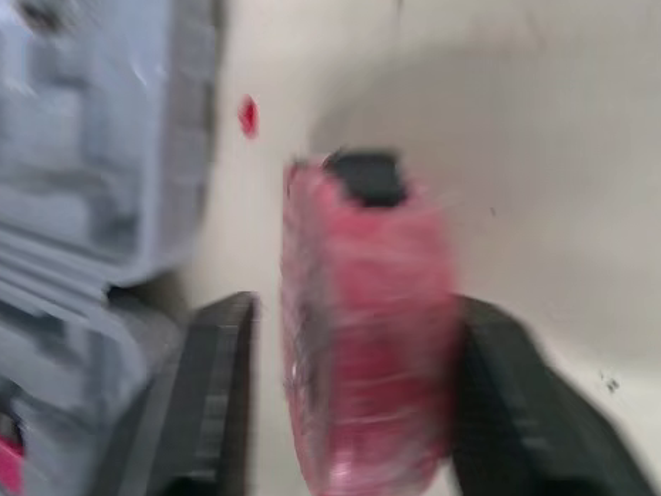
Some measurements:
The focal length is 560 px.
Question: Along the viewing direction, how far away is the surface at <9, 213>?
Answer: 0.17 metres

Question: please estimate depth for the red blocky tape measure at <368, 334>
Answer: 0.07 metres

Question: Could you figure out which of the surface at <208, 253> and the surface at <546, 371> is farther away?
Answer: the surface at <208, 253>

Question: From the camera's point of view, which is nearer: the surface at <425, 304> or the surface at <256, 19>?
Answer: the surface at <425, 304>

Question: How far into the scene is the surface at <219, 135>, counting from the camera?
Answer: 0.14 metres

